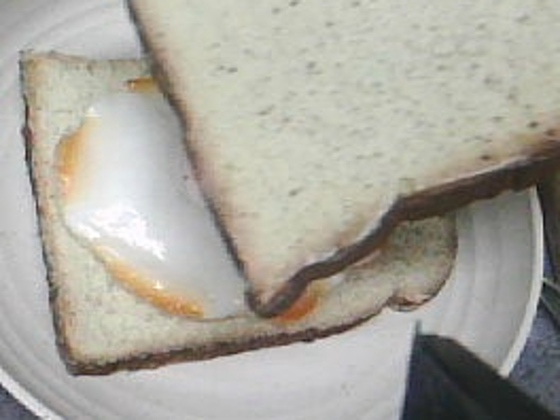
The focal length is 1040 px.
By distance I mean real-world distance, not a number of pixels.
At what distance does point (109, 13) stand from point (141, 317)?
4.76 inches

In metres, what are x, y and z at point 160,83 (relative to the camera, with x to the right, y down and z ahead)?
(-0.030, -0.031, 0.256)

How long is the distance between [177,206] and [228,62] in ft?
0.233

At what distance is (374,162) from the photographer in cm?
24.1

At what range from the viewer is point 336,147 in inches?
9.53

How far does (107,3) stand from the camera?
360 mm

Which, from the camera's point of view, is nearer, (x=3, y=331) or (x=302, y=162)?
(x=302, y=162)

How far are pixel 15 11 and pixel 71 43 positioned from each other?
0.076 ft

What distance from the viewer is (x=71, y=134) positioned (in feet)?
1.018

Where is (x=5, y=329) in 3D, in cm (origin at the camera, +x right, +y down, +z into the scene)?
(-7.8, 3.4, 29.1)

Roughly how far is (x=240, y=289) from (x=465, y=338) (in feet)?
0.245

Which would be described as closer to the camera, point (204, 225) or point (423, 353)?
point (423, 353)

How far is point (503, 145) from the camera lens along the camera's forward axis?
9.41 inches

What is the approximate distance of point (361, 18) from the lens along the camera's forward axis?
0.814ft

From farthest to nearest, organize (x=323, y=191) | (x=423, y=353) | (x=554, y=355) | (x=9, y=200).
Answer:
(x=554, y=355)
(x=9, y=200)
(x=323, y=191)
(x=423, y=353)

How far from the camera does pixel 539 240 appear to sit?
34.2 centimetres

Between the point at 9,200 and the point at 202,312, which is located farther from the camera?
the point at 9,200

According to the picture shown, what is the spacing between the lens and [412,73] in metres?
0.244

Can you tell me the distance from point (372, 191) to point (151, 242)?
8.6 centimetres

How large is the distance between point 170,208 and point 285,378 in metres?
0.061

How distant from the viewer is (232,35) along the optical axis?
0.250 meters

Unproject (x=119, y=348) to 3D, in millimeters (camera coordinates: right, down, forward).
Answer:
(-45, 39, 289)

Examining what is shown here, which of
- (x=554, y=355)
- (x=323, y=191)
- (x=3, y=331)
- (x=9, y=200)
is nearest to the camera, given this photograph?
(x=323, y=191)
